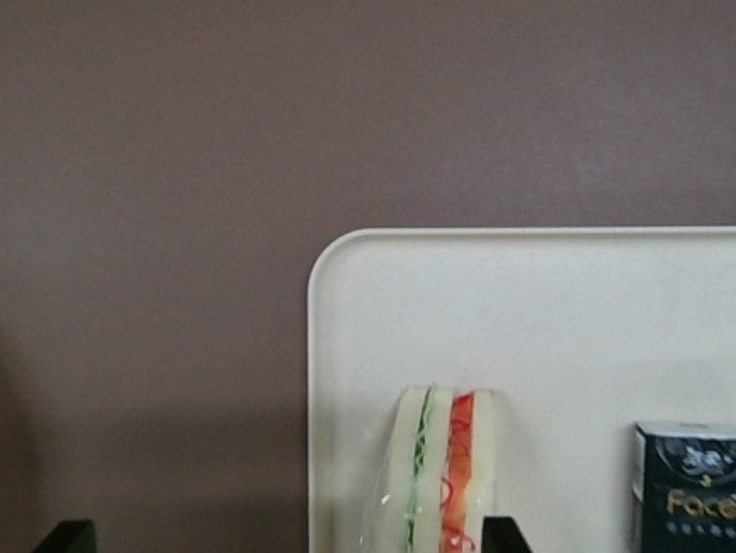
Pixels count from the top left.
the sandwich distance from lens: 30.4cm
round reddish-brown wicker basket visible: no
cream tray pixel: <592, 332>
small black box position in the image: <696, 502>
